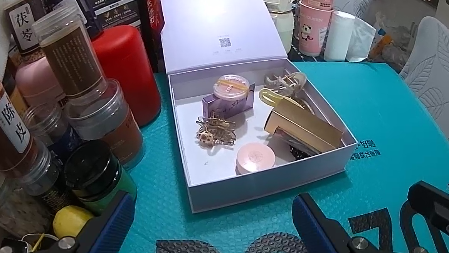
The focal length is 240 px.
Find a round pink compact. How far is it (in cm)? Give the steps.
Pixel: (255, 157)
Endpoints: (236, 160), (274, 153)
Span in pixels = sqrt((274 - 236)^2 + (160 - 153)^2) = 39 px
Actual span: about 5.1 cm
Distance from the camera = focal length * actual span / span in pixels = 240 * 5.1 / 39 = 31.4 cm
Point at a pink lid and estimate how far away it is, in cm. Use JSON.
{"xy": [232, 85], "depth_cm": 34.2}
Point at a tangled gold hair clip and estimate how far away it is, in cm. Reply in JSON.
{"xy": [216, 131], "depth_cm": 34.6}
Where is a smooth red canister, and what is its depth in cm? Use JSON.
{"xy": [127, 73], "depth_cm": 31.5}
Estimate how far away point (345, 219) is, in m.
0.250
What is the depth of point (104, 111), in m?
0.260
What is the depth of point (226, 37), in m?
0.410
